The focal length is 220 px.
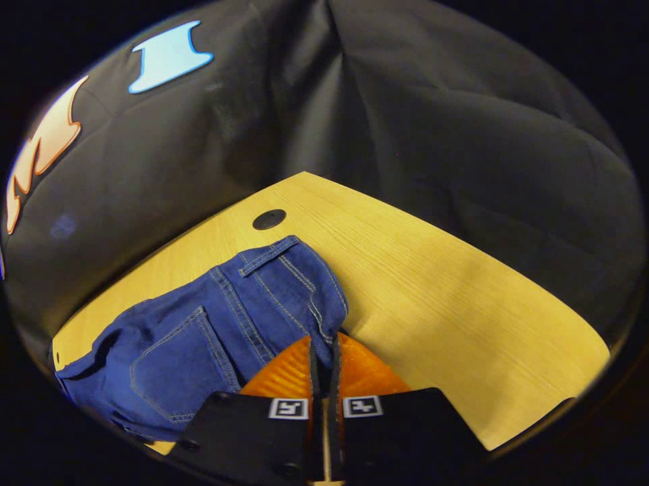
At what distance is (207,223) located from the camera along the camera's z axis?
38.0 cm

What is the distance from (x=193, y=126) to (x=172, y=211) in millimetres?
185

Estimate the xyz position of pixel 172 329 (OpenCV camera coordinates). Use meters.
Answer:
(-0.159, 0.100, 0.168)

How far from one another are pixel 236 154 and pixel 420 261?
388 mm

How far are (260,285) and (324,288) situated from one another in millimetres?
68

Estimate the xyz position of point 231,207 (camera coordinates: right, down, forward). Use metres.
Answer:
(-0.191, -0.084, 0.413)

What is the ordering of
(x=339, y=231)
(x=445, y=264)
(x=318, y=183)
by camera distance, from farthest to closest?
(x=318, y=183) → (x=339, y=231) → (x=445, y=264)

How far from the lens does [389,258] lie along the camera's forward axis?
0.731ft

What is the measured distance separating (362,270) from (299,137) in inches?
15.54

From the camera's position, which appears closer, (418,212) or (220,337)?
(220,337)

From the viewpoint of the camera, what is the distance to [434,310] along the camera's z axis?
0.162 meters

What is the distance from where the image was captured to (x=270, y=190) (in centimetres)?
44.4

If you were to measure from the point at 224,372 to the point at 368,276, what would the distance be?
16.6cm

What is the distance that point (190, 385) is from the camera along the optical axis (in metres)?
0.116

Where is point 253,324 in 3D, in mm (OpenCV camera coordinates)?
(-62, 80, 169)

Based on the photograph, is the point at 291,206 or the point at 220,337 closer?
the point at 220,337

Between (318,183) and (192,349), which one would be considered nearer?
(192,349)

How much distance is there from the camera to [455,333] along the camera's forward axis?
14.0cm

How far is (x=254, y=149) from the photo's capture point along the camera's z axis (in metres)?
0.393

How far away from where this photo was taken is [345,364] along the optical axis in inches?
3.78

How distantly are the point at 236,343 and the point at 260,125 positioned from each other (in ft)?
1.414

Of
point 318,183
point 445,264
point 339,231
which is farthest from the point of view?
point 318,183

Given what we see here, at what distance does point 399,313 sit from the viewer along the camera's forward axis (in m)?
0.169
